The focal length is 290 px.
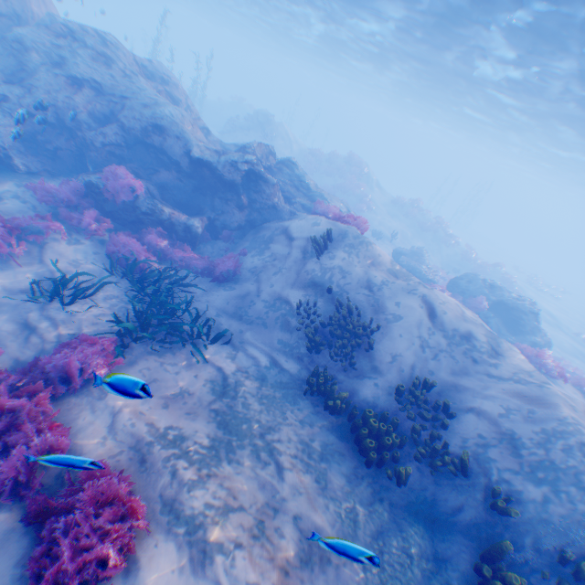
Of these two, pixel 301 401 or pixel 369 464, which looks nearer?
pixel 369 464

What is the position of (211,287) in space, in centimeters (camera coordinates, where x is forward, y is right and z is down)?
(1058, -293, -18)

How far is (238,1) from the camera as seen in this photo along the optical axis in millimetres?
30969

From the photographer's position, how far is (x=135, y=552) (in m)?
3.75

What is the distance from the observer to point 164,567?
3.67 metres

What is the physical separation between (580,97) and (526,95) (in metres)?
4.14

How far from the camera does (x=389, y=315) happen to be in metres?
9.09

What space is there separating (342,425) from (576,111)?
2591 cm

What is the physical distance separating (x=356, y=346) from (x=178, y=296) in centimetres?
592

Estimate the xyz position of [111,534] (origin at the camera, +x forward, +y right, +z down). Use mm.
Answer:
(3621, -2235, 2993)

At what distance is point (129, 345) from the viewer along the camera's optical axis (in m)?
7.24

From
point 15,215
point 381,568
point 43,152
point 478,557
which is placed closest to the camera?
point 381,568

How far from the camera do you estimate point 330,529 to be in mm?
4777

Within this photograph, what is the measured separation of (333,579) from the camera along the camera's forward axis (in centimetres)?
420

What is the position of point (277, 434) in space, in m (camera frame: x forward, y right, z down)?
(6.24, -0.32, 3.03)

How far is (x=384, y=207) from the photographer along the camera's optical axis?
30359mm

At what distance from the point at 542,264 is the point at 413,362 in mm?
66828

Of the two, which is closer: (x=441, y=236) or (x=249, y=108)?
(x=441, y=236)

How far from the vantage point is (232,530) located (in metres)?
4.29

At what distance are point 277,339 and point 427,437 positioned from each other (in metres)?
4.71

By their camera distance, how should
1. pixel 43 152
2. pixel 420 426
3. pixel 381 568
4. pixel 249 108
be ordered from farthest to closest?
pixel 249 108 → pixel 43 152 → pixel 420 426 → pixel 381 568

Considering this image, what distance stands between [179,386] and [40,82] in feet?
42.0
